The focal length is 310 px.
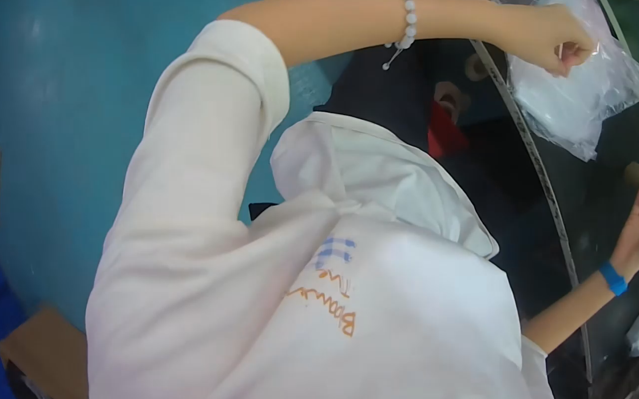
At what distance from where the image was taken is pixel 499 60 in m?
0.29

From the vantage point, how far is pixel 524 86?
29.3cm

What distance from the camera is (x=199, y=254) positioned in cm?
11.9

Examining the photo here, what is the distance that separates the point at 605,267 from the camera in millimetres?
274

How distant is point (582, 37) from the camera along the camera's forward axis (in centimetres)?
18.1

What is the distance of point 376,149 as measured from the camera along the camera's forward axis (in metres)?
0.39

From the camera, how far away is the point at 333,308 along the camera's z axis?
0.511 ft

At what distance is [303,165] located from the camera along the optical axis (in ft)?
1.31
